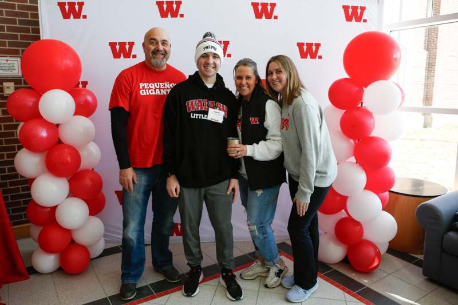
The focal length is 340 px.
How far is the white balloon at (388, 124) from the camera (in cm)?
242.2
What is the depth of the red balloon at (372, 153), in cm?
232.6
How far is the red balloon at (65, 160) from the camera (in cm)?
222.1
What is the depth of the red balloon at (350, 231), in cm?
248.6
